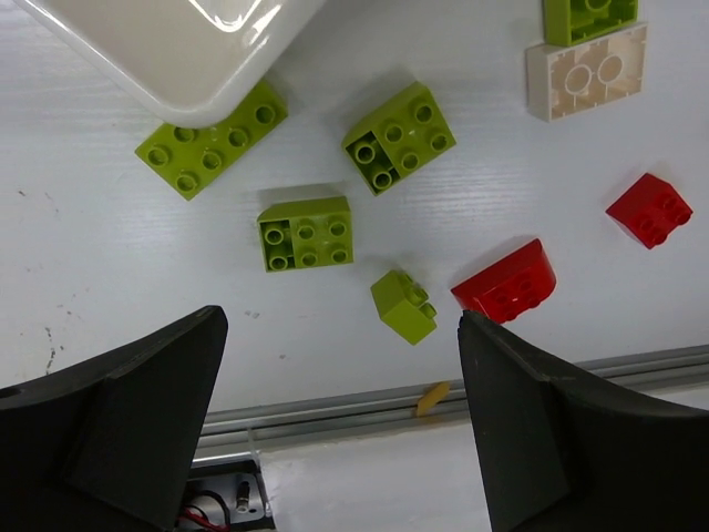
A caption banner slides in from one edge of the photo. From which edge, bottom or top, must it come to cover the lime brick @ (572,21) before the small green lego @ (404,133)?
Options: bottom | top
top
If someone blew on the lime brick @ (572,21) from the side facing the middle of the photo, which way would it drift in the image, left or right?
Options: left | right
right
To close the gap between the lime brick @ (572,21) and the wider green lego @ (188,157) by moving only the lime brick @ (572,21), which way should the arm slide it in the image, left or right?
Options: right | left
left
If my eyes are on the small green lego @ (404,133) and I'm where the camera is, should I glance right or left to spot the wider green lego @ (188,157)?
Options: right | left
left
